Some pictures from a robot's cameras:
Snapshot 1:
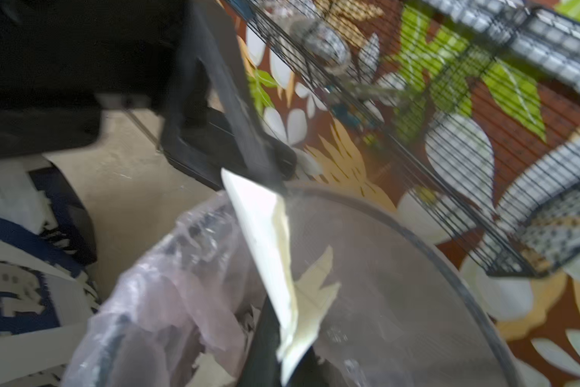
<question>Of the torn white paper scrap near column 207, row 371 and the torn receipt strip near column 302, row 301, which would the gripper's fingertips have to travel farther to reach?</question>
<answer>the torn white paper scrap</answer>
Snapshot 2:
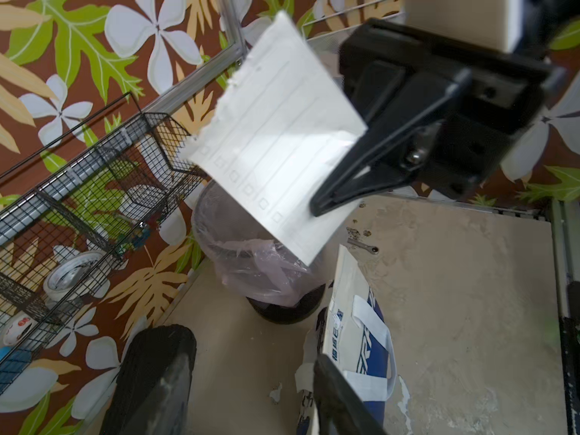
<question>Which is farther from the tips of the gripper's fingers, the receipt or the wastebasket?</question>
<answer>the wastebasket</answer>
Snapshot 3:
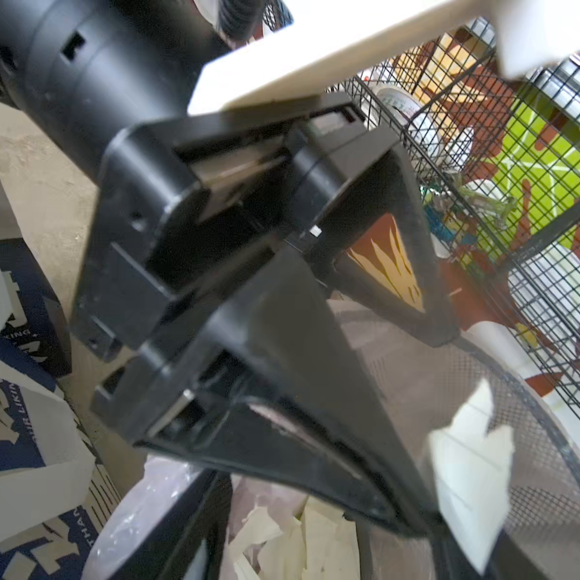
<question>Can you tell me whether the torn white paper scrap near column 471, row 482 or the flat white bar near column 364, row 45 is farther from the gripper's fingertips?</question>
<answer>the flat white bar</answer>
